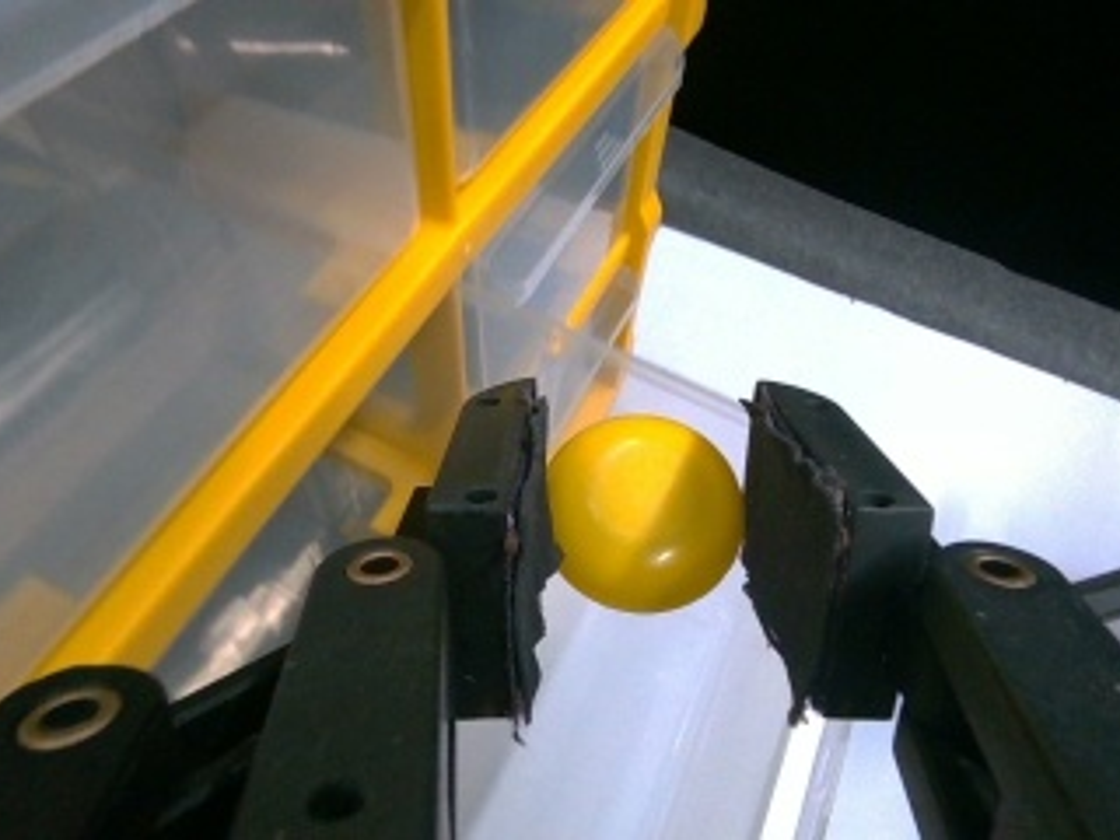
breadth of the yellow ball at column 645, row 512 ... 2.4 centimeters
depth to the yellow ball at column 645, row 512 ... 8.8 centimeters
